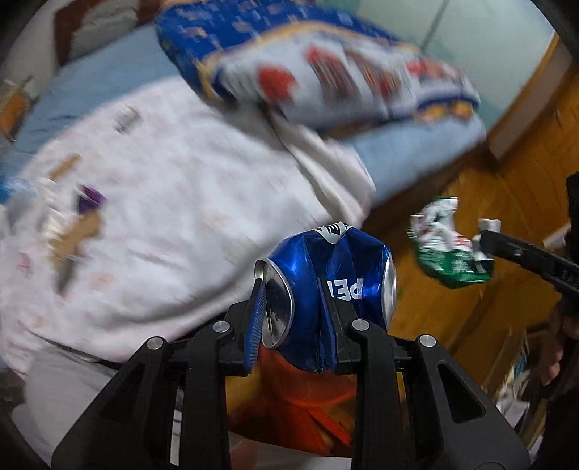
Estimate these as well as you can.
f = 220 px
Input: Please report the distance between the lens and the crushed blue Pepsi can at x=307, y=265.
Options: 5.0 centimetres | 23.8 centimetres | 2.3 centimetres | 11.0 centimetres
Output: 11.0 centimetres
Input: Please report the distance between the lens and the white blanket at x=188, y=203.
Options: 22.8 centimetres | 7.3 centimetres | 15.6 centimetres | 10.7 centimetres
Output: 22.8 centimetres
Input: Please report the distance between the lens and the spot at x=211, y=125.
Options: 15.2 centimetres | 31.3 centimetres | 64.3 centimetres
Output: 31.3 centimetres
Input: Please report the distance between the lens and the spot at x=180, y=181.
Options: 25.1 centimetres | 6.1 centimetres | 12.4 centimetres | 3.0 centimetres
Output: 25.1 centimetres
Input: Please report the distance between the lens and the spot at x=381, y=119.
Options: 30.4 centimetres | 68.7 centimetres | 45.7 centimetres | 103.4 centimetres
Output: 30.4 centimetres
